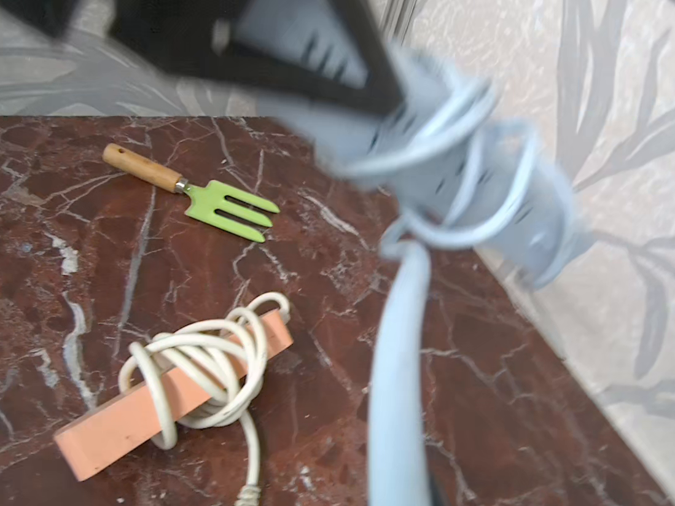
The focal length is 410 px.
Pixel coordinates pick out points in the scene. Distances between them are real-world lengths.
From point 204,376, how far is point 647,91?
491mm

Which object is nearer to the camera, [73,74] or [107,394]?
[107,394]

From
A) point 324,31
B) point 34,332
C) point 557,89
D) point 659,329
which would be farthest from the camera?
point 557,89

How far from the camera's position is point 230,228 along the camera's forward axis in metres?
0.498

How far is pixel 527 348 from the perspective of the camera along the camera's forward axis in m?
0.490

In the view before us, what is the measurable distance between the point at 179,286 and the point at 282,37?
343 mm

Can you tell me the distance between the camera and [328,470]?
354 mm

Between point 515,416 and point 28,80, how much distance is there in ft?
2.223

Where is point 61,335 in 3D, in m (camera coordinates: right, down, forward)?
(-0.223, 0.064, 0.385)

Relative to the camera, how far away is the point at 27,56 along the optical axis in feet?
1.792

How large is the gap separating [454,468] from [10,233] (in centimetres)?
46.1

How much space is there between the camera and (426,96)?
160mm

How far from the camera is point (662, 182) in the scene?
393 millimetres

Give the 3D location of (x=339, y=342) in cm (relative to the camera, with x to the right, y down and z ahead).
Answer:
(0.6, 8.7, 43.7)

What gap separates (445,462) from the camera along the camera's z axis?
37.7 cm

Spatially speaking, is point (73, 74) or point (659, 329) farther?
point (73, 74)

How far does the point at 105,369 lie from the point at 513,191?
1.140ft

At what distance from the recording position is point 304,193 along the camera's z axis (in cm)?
57.7

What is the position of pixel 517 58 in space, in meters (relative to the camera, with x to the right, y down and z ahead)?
(0.240, -0.242, 0.516)

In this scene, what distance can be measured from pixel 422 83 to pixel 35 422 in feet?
1.163

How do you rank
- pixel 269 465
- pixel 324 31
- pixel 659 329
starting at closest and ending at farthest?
pixel 324 31 → pixel 269 465 → pixel 659 329

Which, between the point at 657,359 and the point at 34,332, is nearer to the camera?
the point at 34,332

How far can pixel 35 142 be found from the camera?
1.704 feet
